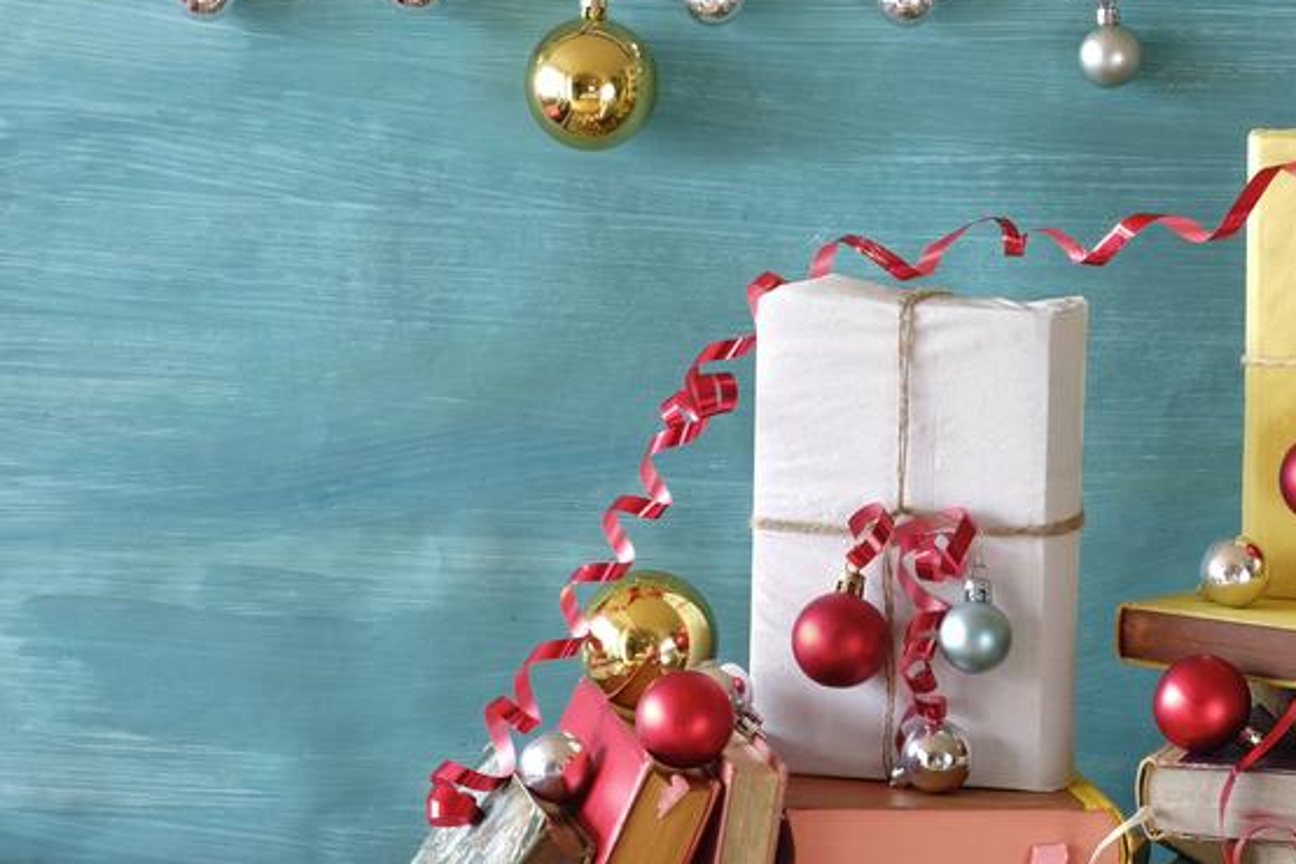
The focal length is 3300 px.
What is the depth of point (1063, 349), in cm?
138.5
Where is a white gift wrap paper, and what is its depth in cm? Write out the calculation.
Pixel: (951, 458)
Edge pixels: (904, 290), (970, 781)
Size in pixels = sqrt((970 - 904)^2 + (781 - 290)^2) = 495 px
Physical size: about 20.9 cm
Depth = focal length * physical size / size in pixels = 3300 * 20.9 / 495 = 139.3 cm
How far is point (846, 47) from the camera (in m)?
1.60
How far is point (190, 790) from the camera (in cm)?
163.0
